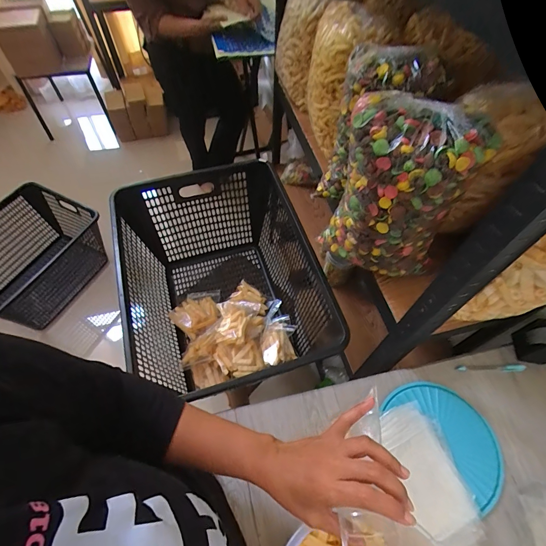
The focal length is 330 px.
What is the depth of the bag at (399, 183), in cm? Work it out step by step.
Edges: (434, 100), (389, 276)
Actual span ≈ 29.4 cm
Span in pixels = √((434 - 389)² + (276 - 100)²) = 182 px
Depth = focal length · actual span / span in pixels = 330 · 29.4 / 182 = 53.3 cm
